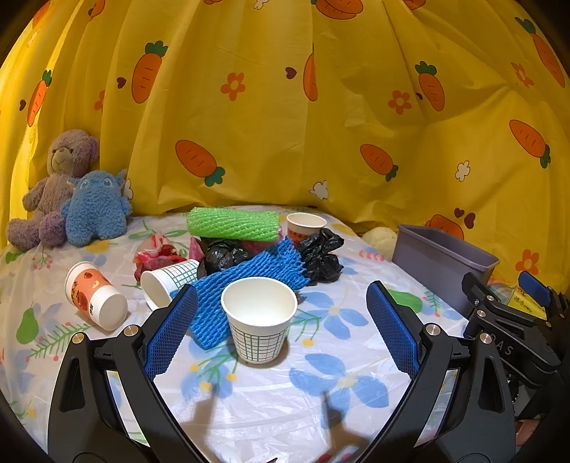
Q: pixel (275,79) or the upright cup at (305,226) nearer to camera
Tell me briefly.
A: The upright cup at (305,226) is nearer.
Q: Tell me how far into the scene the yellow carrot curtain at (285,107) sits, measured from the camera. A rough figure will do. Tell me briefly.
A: 456 millimetres, roughly.
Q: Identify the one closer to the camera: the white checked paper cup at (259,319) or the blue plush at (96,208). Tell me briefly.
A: the white checked paper cup
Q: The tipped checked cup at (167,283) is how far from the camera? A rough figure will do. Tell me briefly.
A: About 214 millimetres from the camera.
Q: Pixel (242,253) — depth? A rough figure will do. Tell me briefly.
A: I'd say 260 millimetres.
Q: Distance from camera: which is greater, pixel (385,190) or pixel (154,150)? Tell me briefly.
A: Pixel (385,190) is further away.
